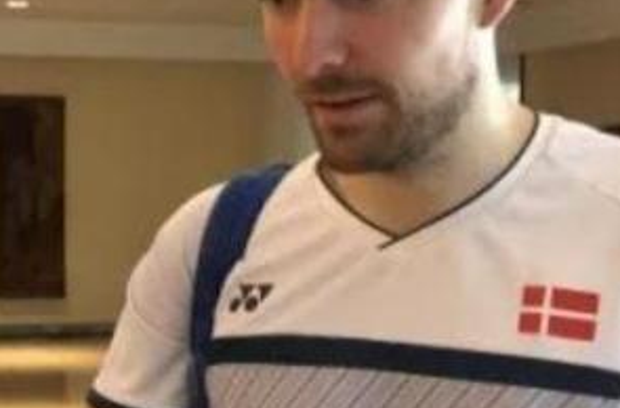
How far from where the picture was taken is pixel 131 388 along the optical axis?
1.47 meters

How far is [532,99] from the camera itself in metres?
13.0

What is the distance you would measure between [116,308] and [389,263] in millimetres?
13032

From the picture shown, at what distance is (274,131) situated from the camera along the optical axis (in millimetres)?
14189

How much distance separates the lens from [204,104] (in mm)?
14408

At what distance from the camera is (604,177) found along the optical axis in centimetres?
133

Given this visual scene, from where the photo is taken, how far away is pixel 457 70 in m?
1.30

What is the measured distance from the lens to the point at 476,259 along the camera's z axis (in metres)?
1.32

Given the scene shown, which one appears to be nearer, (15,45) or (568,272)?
(568,272)

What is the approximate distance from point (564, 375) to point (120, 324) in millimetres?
479

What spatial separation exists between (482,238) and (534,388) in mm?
146

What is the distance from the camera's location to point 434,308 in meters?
1.31

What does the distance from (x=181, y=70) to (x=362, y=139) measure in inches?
518

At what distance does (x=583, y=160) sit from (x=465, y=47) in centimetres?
16

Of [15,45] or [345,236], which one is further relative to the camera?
[15,45]

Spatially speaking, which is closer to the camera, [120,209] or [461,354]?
[461,354]

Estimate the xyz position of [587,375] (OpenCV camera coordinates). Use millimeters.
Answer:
(237, 147, 1257)

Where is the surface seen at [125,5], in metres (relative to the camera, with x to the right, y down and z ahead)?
(-1.60, -1.72, 12.53)

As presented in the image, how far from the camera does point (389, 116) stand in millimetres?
1276

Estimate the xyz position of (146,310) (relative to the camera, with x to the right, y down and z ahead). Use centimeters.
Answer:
(-17, 11, 148)

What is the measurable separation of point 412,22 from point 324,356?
0.31m
